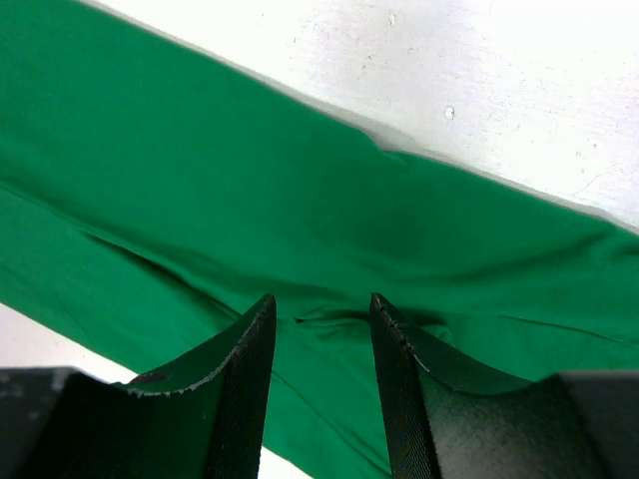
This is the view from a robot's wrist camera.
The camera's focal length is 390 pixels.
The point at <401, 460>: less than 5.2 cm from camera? No
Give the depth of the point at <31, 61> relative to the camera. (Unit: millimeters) Approximately 182 mm
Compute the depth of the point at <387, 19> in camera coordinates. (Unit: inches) Approximately 5.5 in
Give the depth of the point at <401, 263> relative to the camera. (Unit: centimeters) Approximately 18.4 cm
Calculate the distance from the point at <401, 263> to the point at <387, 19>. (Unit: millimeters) Approximately 101 mm
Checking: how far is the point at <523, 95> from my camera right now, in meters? Approximately 0.141 m
